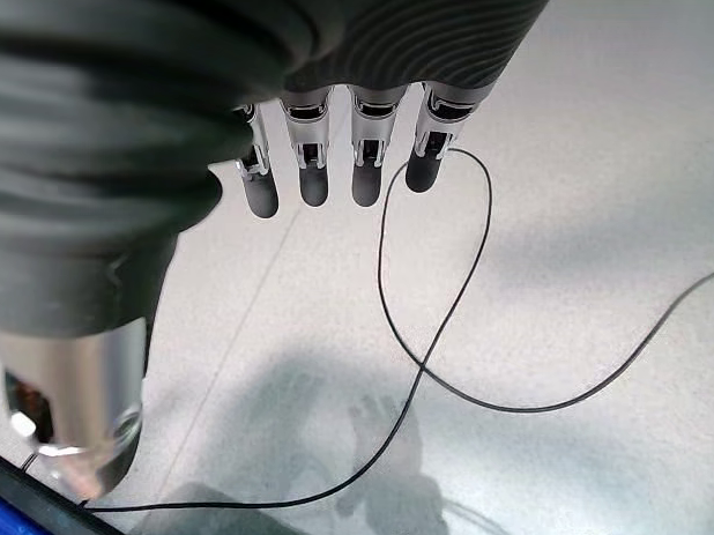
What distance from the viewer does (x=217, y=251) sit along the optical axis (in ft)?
2.121

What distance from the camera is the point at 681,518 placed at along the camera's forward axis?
38.6cm

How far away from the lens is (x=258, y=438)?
1.556 feet

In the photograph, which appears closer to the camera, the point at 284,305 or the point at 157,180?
the point at 157,180

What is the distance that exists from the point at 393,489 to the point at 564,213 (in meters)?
0.498

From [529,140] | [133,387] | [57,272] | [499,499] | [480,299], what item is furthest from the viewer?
[529,140]

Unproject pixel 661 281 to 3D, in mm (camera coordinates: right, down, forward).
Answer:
(424, 21, 528)

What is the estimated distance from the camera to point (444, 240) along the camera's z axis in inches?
24.22

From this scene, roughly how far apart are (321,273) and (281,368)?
0.169 m

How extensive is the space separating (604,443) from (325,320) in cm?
38.6

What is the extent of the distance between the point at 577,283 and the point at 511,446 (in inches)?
10.10

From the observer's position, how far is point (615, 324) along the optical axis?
508 millimetres

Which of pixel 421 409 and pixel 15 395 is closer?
pixel 15 395

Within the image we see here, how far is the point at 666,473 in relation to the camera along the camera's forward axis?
1.353 feet

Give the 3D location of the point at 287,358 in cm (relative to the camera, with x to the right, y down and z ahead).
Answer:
(-10.5, 13.8, 53.0)

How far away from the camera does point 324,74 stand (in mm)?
82

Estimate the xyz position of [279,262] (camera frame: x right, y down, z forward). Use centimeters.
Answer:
(-13.6, -0.7, 62.1)

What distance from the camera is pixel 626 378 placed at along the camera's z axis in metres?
0.469

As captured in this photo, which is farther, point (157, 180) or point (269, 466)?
point (269, 466)

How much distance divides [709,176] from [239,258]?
781 millimetres

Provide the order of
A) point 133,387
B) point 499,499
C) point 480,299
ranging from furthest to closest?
1. point 480,299
2. point 499,499
3. point 133,387

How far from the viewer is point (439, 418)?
1.557 feet

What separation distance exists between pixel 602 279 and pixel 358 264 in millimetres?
358
